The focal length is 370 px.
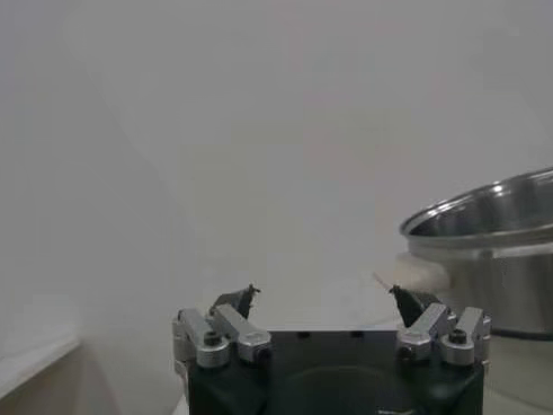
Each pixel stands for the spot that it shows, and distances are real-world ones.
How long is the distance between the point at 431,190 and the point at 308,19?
1.251 ft

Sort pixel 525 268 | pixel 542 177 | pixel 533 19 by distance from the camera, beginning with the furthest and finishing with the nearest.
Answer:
pixel 533 19
pixel 542 177
pixel 525 268

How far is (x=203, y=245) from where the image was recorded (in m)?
0.689

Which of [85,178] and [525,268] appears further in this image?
[85,178]

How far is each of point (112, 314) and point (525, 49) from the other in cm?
89.8

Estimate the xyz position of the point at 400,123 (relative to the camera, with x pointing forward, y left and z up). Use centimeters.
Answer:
(66.4, -22.8, 15.4)

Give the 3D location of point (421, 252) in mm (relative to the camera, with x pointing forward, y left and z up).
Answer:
(298, -120, -37)

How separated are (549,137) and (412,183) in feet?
0.881

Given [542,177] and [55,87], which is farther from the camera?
[55,87]

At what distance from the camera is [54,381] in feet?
2.331

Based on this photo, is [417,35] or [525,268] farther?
[417,35]

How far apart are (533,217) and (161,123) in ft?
1.938

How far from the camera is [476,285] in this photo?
0.250 meters

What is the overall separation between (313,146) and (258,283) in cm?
27.3

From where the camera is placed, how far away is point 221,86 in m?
0.668

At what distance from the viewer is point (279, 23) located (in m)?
0.656

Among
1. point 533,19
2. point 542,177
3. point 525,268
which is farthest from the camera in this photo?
point 533,19

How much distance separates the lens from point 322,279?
691 millimetres

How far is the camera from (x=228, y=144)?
675mm

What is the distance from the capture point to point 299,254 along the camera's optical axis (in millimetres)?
688

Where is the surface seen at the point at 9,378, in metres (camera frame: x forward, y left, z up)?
(0.576, 0.395, -0.253)

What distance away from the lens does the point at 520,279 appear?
0.738 ft

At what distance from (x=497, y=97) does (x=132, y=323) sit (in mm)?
791
